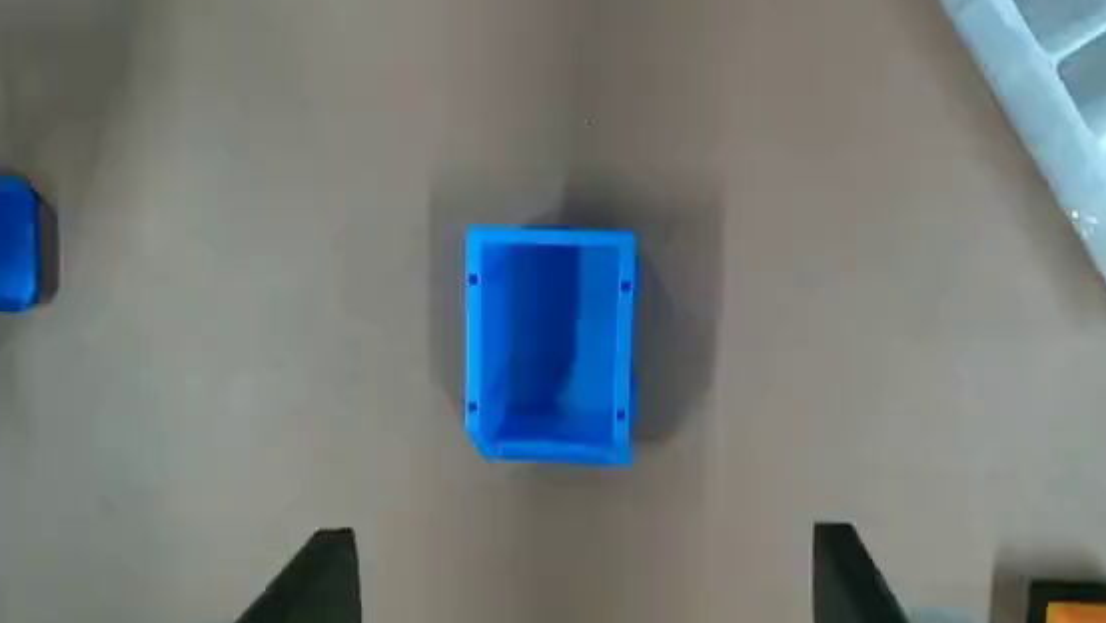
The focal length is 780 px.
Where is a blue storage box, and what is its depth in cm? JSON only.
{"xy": [550, 294], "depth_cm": 59.1}
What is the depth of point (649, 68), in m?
0.566
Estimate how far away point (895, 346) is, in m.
0.577
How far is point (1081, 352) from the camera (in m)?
0.567
